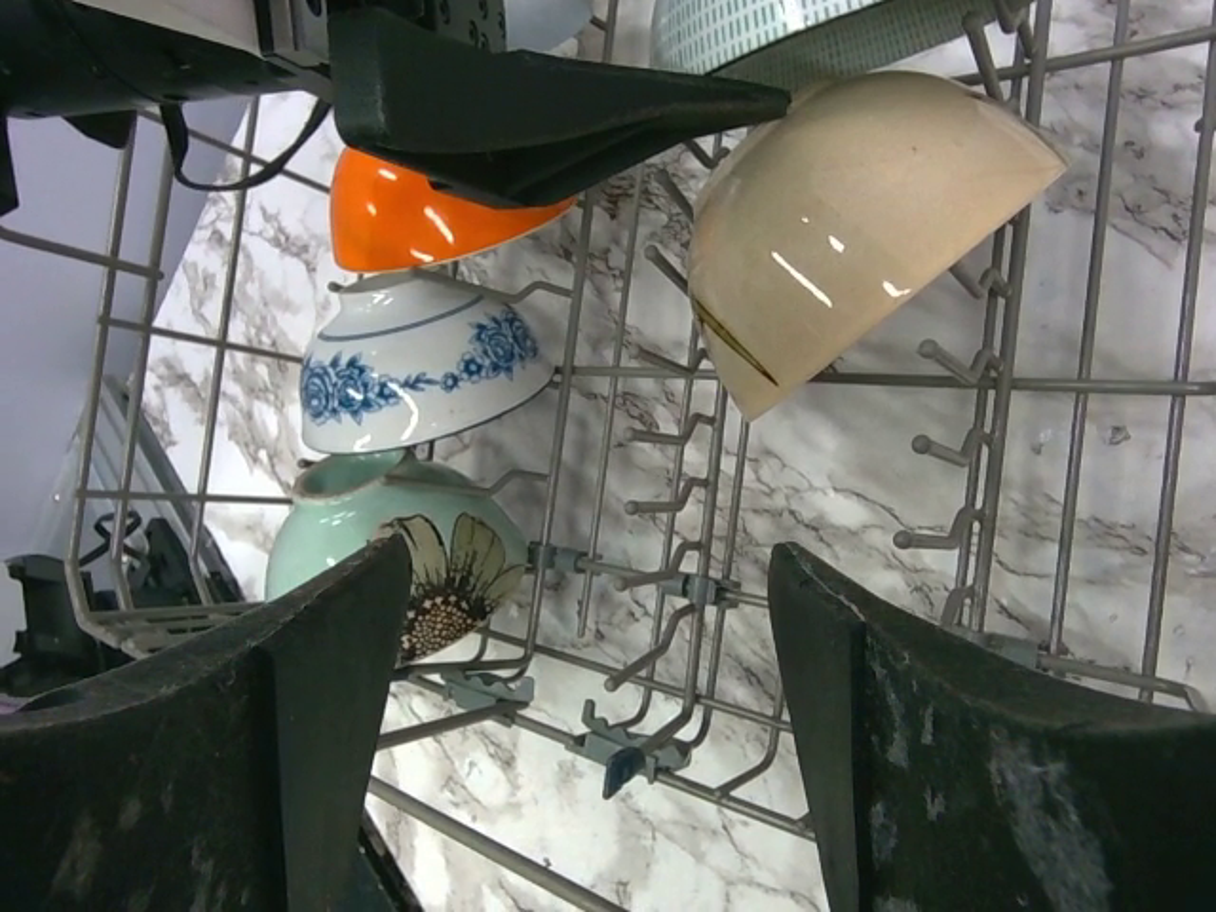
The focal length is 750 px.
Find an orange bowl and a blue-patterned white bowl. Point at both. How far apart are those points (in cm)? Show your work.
Orange bowl: at (394, 223), depth: about 30.2 cm
Blue-patterned white bowl: at (420, 360), depth: about 29.5 cm
Difference across the image: about 5.8 cm
Depth difference = 30.2 - 29.5 = 0.7 cm
Total distance = sqrt(difference across the image^2 + depth difference^2) = sqrt(5.8^2 + 0.7^2) = 5.8 cm
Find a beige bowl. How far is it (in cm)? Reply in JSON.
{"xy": [842, 208], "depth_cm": 18.3}
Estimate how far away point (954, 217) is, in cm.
17.4
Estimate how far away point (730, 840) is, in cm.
32.9
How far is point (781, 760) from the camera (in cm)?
31.9
